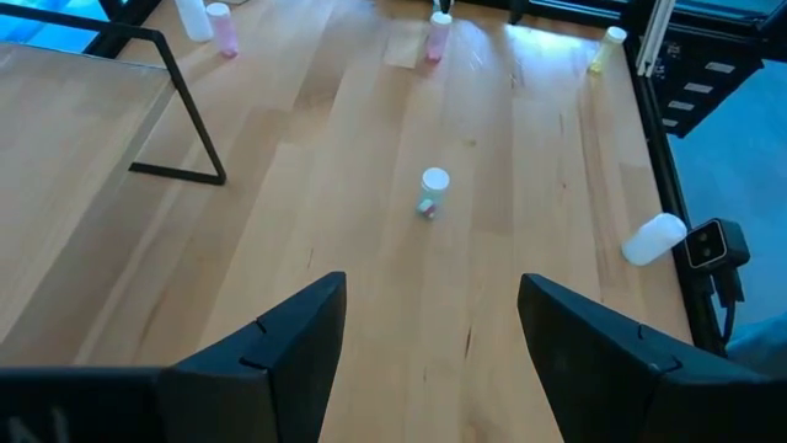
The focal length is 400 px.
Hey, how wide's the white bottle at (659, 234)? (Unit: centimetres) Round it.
3 centimetres
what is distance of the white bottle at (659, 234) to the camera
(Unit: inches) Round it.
16 inches
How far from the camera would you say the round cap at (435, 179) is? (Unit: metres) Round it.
0.40 metres
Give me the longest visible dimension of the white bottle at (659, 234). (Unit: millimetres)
64 millimetres
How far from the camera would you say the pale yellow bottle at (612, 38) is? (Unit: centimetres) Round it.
56 centimetres
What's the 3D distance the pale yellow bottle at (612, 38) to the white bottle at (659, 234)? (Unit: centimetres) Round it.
33 centimetres
